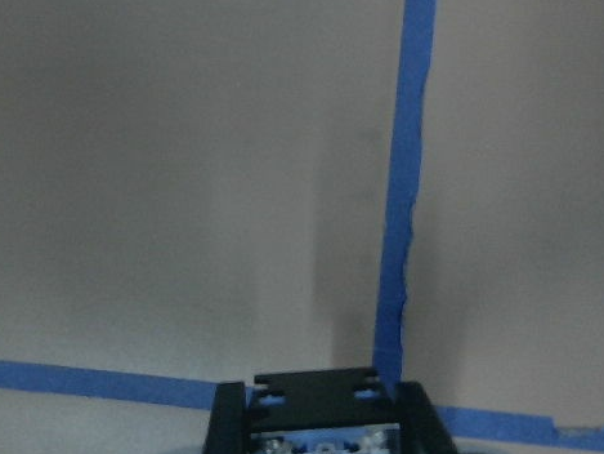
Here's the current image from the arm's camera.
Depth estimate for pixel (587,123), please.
Maybe 0.191 meters.
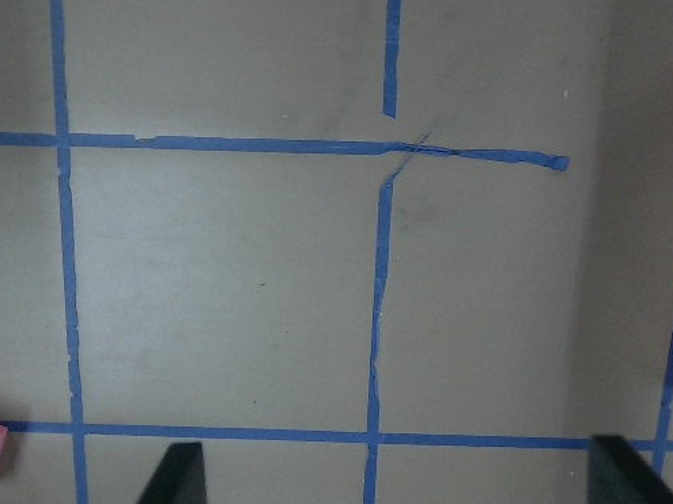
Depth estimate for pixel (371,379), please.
Maybe 0.510 meters.
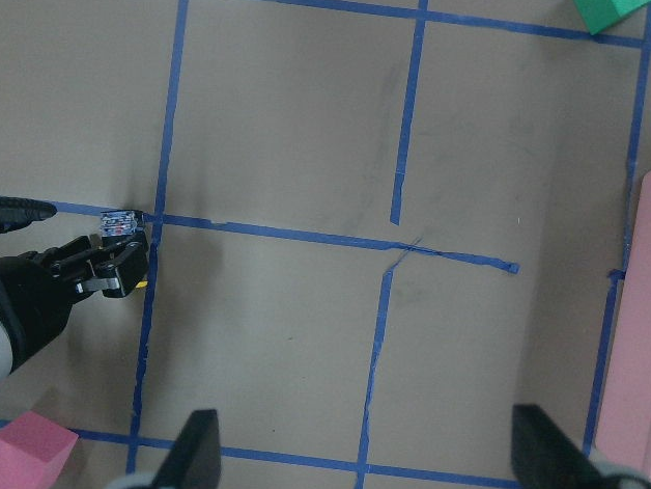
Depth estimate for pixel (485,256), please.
Maybe 0.499 meters.
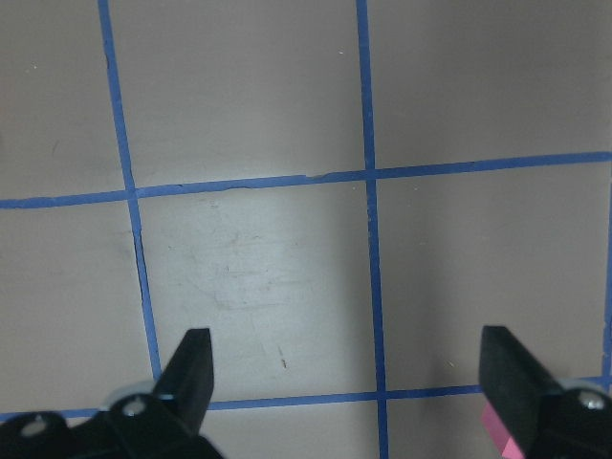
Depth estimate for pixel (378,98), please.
Maybe 0.423 meters.
